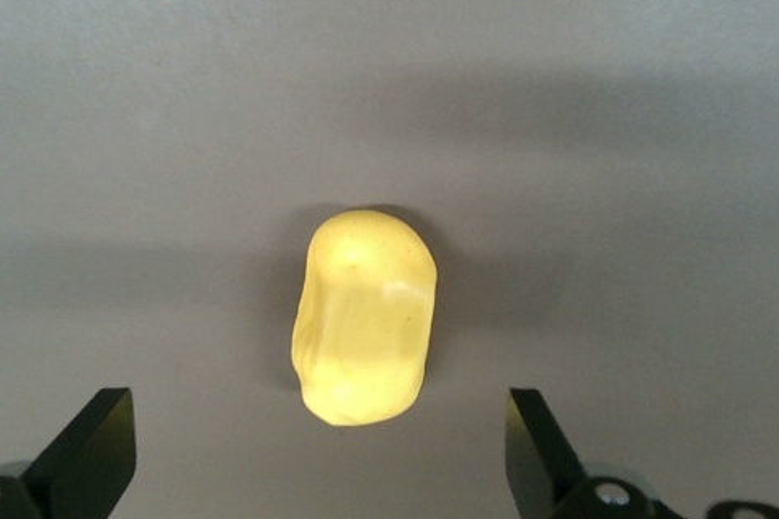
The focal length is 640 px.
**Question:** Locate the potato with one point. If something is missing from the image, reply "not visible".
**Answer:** (365, 317)

